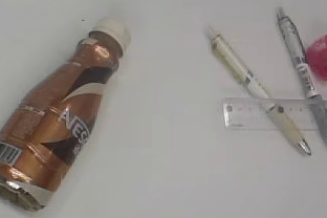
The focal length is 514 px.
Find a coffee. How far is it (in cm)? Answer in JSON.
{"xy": [55, 114], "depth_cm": 36.7}
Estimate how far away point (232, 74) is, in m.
0.47
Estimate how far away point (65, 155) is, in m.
0.37
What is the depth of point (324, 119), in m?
0.47
